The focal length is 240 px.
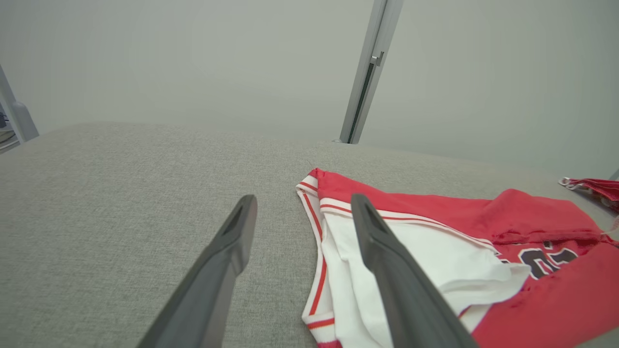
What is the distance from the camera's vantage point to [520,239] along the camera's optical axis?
23.7cm

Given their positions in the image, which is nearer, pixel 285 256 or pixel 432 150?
pixel 285 256

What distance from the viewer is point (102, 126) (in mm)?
362

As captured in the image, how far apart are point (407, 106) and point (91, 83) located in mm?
902

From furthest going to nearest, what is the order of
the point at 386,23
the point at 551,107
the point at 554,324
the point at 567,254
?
the point at 551,107 → the point at 386,23 → the point at 567,254 → the point at 554,324

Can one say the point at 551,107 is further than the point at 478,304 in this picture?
Yes

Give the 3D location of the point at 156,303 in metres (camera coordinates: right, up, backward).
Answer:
(-0.101, -0.079, -0.152)

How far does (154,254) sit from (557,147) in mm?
1142

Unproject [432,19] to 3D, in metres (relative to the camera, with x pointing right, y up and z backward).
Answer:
(0.305, 0.413, -0.568)

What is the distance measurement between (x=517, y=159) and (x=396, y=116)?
0.48m

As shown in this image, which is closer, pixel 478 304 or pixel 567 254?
pixel 478 304

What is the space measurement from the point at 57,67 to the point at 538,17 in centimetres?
127.7

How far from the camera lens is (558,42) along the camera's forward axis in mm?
585

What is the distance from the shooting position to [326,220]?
0.21 metres

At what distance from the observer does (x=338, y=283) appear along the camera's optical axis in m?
0.17

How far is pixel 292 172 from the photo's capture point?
0.993ft

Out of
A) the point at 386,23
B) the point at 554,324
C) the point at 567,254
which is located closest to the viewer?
the point at 554,324

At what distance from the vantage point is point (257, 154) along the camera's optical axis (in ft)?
1.10

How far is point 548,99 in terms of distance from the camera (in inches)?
26.46

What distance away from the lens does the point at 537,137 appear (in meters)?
0.74

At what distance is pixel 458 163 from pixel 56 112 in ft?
3.55

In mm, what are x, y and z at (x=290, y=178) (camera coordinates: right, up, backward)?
(-24, 8, -291)

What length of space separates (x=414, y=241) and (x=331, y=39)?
577mm
